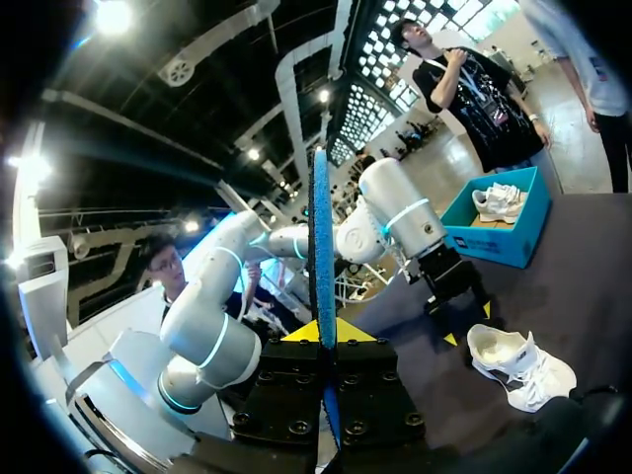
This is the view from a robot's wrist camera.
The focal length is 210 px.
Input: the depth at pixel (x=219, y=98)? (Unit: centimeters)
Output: Roughly 325 centimeters
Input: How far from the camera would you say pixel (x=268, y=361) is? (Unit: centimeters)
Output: Roughly 7 centimeters
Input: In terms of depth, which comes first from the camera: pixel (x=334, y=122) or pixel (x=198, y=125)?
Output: Pixel (x=198, y=125)
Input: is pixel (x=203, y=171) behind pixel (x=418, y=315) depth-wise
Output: Yes
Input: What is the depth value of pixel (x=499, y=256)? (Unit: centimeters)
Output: Roughly 46 centimeters
